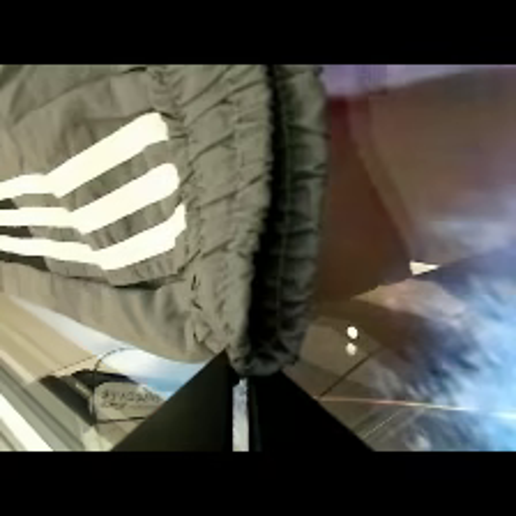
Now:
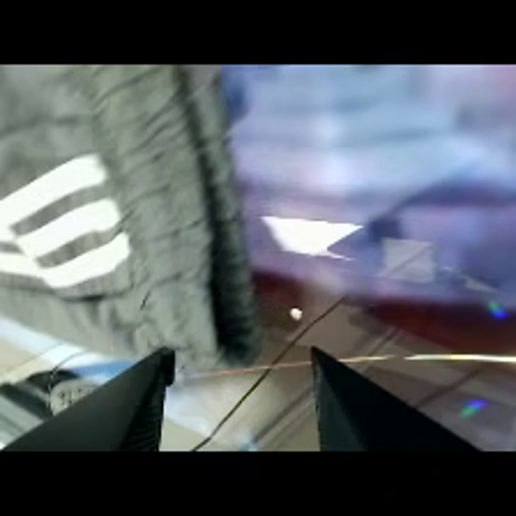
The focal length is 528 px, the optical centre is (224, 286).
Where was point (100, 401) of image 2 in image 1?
on the gripper
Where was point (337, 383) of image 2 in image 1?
on the gripper
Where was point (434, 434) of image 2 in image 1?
on the gripper
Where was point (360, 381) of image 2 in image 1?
on the gripper
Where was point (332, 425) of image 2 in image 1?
on the gripper
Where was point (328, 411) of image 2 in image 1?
on the gripper
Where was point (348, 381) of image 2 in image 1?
on the gripper
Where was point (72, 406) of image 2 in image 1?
on the gripper
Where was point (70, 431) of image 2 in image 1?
on the gripper
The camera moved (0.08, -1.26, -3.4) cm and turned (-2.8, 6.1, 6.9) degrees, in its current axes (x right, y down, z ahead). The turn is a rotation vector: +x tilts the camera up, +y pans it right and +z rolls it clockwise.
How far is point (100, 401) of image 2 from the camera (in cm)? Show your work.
In image 1: it moves with the camera, so can't triangulate
Depth by eye ≈ 13.6 cm
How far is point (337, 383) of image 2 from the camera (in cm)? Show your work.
In image 1: it moves with the camera, so can't triangulate
Depth by eye ≈ 17.8 cm
